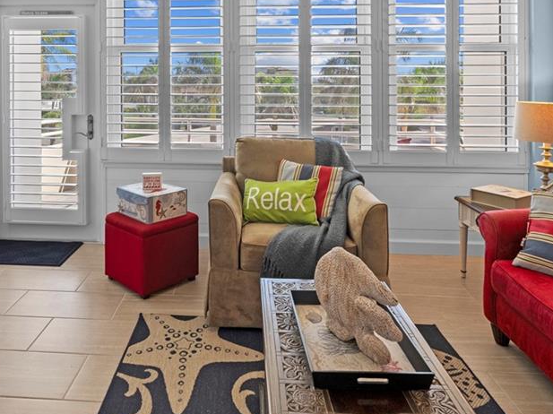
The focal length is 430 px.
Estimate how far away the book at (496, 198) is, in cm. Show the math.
Endpoints: (469, 191), (529, 203)
True span ~ 40.6 cm
Span in the image = sqrt((529 - 469)**2 + (203 - 191)**2) = 61 px
Depth = focal length * true span / span in the image = 430 * 40.6 / 61 = 286.2 cm
